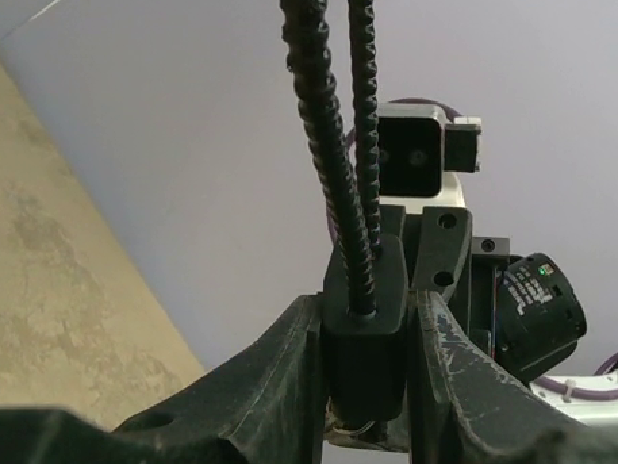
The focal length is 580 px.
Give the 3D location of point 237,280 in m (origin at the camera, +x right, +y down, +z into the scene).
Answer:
(-0.094, 0.065, 0.820)

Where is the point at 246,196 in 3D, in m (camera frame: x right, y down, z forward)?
(-0.081, -0.049, 0.815)

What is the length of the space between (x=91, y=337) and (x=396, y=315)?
56.3 centimetres

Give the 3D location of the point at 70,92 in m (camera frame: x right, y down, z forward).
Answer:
(-0.327, -0.196, 0.863)

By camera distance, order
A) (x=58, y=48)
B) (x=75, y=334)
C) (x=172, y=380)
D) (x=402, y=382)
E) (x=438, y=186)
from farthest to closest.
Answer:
(x=58, y=48) → (x=172, y=380) → (x=75, y=334) → (x=438, y=186) → (x=402, y=382)

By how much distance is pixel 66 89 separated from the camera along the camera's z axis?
2.834ft

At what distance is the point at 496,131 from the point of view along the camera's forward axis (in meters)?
0.746

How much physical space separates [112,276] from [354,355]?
66.3 centimetres

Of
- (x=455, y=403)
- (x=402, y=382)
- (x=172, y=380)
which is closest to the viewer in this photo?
(x=455, y=403)

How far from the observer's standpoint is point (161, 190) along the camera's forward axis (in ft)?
2.750

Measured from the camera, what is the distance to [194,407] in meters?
0.082

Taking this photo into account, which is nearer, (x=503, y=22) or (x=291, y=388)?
(x=291, y=388)

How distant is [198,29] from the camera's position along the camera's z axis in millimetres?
825

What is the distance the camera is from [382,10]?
77.2 centimetres

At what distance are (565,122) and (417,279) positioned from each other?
1.996 feet

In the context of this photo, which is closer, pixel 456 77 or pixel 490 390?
pixel 490 390

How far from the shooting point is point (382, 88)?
2.543 ft

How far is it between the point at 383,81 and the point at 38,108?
0.473m

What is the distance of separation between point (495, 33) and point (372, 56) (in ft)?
2.299

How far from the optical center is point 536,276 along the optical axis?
12.16 inches

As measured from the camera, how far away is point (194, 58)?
82.6cm

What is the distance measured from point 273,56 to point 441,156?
1.901ft

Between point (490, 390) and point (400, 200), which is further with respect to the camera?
point (400, 200)
